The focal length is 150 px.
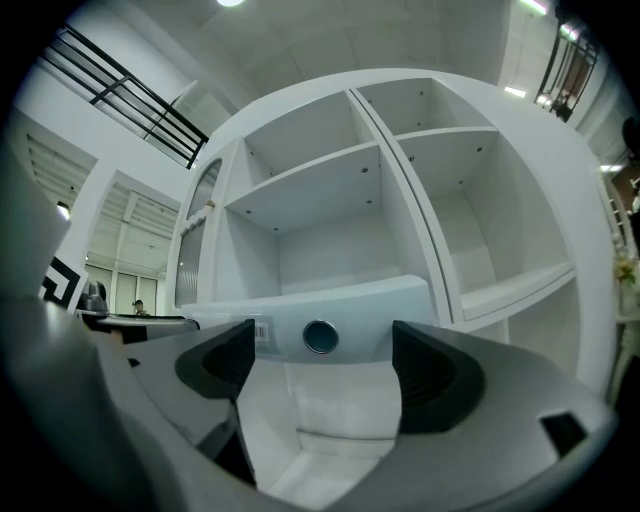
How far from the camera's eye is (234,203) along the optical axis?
34.9 centimetres

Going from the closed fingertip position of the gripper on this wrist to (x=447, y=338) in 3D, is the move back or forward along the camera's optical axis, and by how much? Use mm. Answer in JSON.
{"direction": "back", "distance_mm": 55}

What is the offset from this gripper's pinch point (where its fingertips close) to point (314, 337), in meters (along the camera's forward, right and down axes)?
(-0.002, 0.001, 0.012)

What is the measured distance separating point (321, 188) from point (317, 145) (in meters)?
0.325

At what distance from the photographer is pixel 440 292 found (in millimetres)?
151

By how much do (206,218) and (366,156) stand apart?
1.399ft

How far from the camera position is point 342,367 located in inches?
14.80

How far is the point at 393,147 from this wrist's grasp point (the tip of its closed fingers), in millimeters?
295

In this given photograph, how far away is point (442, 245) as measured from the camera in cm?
16.3

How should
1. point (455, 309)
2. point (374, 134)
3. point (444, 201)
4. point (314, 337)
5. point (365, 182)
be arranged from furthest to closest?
point (444, 201)
point (365, 182)
point (374, 134)
point (455, 309)
point (314, 337)

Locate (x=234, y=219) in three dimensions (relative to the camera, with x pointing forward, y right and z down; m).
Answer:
(0.377, -0.241, -0.089)

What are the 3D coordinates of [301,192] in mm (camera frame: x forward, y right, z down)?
(348, -50, -143)

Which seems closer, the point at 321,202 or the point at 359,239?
the point at 321,202

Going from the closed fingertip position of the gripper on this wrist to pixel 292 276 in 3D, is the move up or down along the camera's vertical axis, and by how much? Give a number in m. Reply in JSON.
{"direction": "down", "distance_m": 0.032}

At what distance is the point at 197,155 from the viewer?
5.750 feet

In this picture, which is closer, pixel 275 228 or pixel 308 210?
pixel 308 210

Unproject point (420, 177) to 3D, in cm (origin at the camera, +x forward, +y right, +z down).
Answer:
(31.7, 24.6, -18.6)

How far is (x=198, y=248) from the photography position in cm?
33.7

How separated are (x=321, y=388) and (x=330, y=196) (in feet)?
1.865

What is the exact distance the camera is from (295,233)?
542mm

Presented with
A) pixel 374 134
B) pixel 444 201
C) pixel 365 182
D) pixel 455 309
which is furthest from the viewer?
pixel 444 201

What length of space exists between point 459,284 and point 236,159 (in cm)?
76.3

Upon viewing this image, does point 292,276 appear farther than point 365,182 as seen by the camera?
Yes

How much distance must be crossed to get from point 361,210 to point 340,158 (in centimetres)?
21.4

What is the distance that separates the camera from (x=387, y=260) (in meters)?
0.411

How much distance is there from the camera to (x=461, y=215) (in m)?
0.351

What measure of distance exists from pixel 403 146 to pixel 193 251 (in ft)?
1.853
